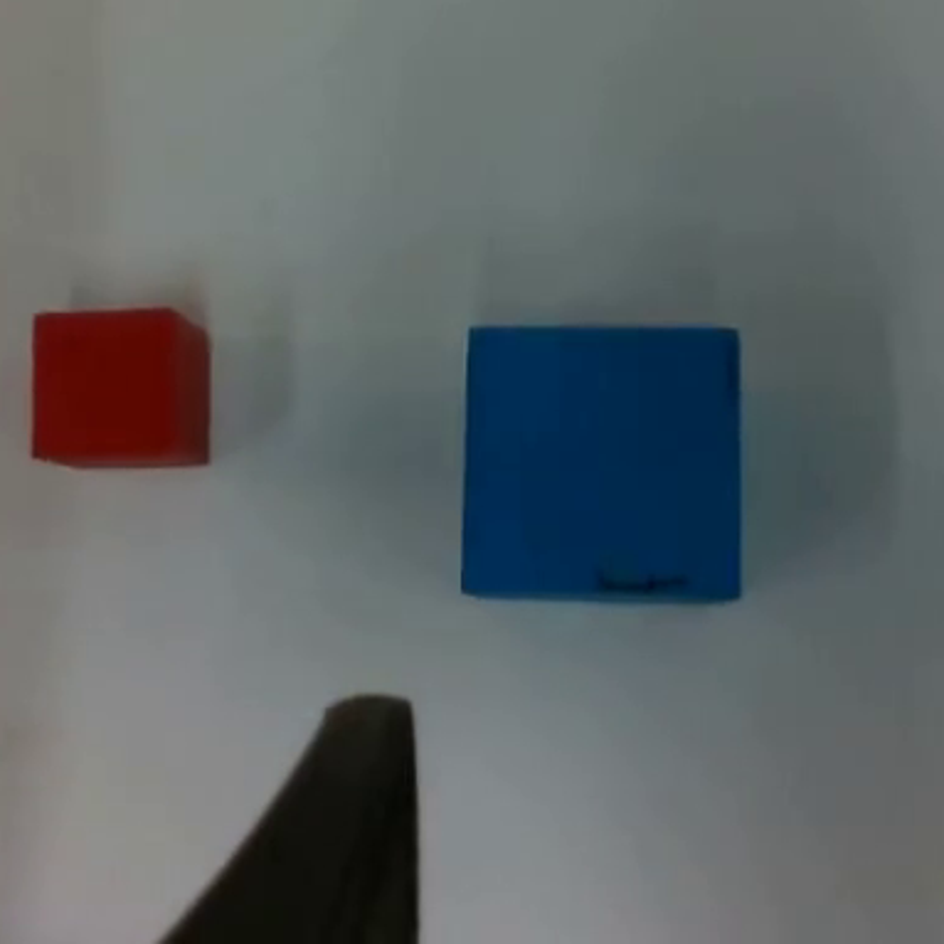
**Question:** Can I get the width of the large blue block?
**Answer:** 5 centimeters

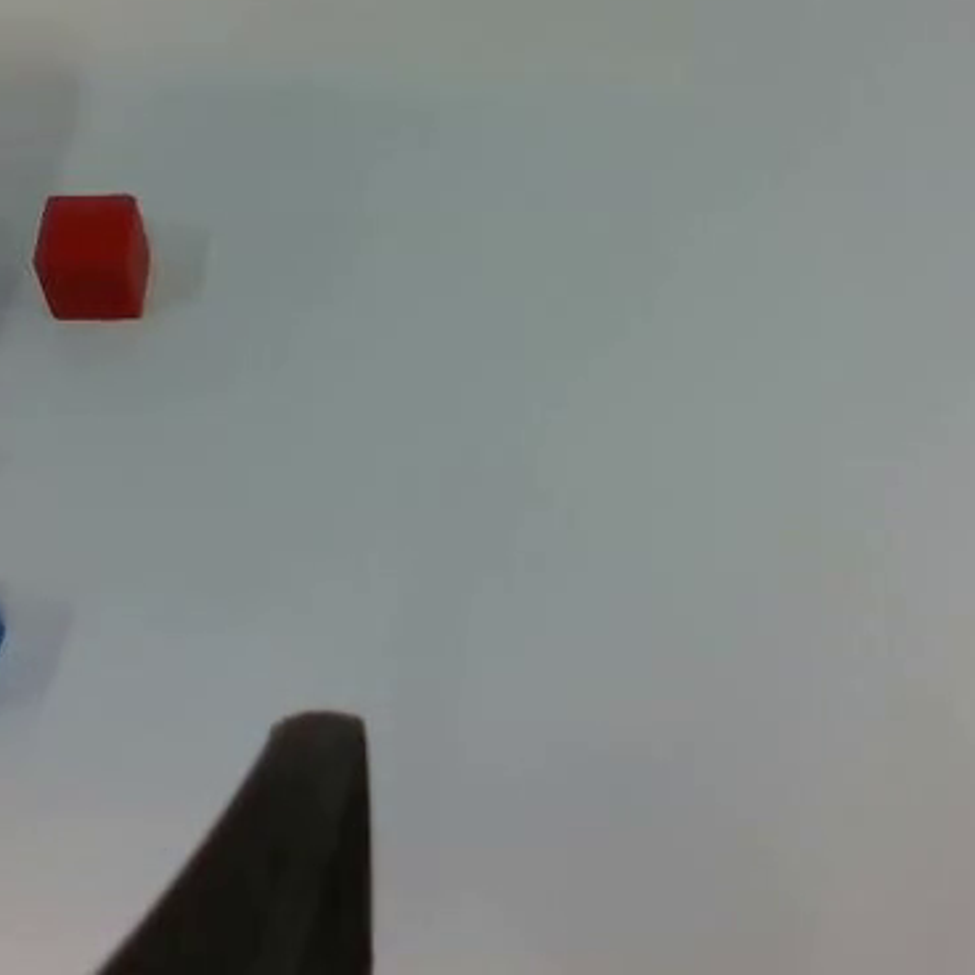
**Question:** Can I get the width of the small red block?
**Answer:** 4 centimeters

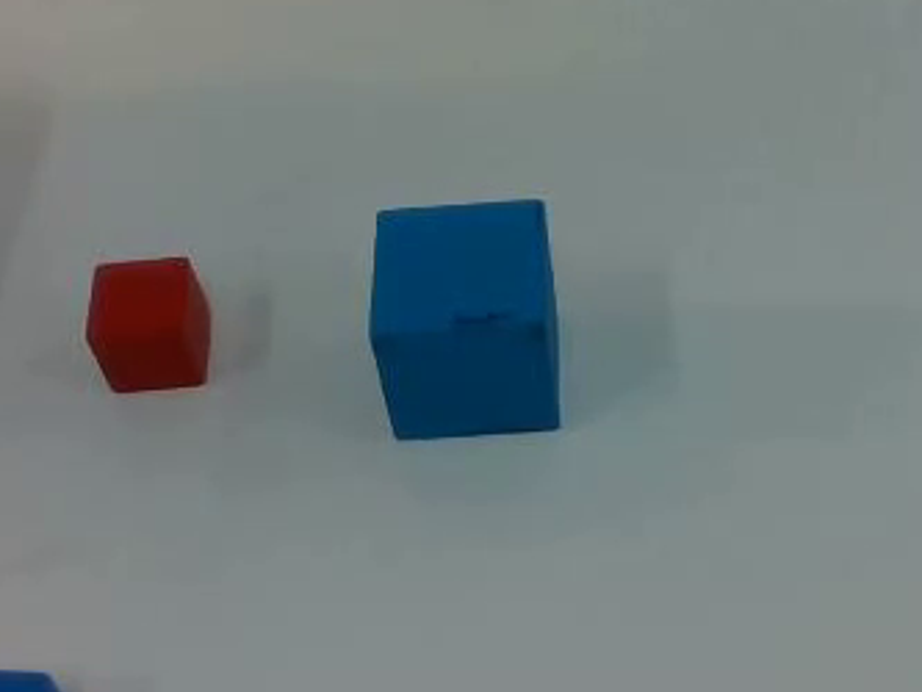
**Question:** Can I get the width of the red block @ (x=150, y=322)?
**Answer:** 4 centimeters

